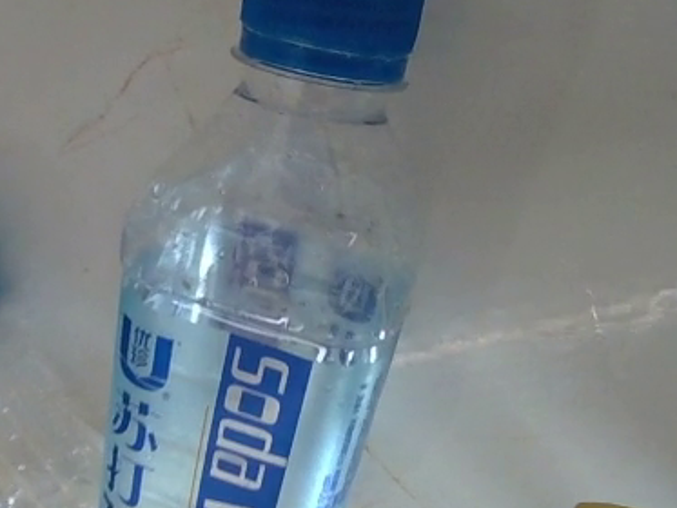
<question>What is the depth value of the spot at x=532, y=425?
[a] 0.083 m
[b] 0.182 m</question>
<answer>[b] 0.182 m</answer>
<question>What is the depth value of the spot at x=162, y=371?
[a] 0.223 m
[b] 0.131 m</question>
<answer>[b] 0.131 m</answer>
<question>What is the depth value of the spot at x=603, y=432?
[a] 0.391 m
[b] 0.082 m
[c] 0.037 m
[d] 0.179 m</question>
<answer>[d] 0.179 m</answer>
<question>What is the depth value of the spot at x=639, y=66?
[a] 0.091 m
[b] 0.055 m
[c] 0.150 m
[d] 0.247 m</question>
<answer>[c] 0.150 m</answer>
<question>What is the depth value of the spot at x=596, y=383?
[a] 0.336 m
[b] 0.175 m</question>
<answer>[b] 0.175 m</answer>
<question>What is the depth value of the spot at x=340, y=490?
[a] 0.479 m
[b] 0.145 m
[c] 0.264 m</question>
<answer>[b] 0.145 m</answer>
